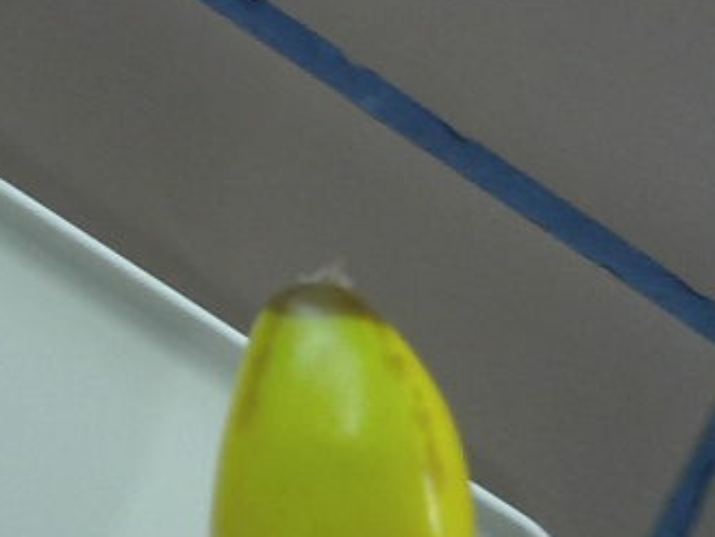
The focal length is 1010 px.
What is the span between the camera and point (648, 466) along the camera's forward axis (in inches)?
10.52

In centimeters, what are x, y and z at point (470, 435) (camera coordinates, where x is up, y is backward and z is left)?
(-4.3, -26.0, -2.9)

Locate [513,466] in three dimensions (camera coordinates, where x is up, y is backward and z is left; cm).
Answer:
(-5.0, -26.0, -4.0)

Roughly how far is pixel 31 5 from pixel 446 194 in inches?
4.54

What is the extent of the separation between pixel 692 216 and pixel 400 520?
16.1 centimetres

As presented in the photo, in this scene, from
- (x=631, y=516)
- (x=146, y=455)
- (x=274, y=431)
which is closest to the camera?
(x=274, y=431)

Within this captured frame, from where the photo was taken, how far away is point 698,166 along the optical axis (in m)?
0.275

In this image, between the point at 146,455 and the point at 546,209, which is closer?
the point at 146,455

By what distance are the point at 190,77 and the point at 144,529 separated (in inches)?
4.45

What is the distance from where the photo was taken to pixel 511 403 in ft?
0.860

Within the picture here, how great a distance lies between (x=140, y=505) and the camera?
0.244m

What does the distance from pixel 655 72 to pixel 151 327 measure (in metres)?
0.148

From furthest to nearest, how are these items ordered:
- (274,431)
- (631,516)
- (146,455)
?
1. (631,516)
2. (146,455)
3. (274,431)

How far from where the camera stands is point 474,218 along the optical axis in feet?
0.866

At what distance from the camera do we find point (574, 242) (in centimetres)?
26.8

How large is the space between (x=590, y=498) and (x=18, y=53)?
0.601 feet

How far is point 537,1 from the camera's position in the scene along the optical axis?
0.886 ft

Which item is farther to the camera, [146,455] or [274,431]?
[146,455]

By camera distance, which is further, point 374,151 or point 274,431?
point 374,151

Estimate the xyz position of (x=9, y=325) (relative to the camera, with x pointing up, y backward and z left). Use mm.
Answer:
(-14, -241, 84)

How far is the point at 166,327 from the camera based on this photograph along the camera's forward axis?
0.247m

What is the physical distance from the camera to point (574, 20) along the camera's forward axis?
0.271m

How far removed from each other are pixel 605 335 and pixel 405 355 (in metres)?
0.120
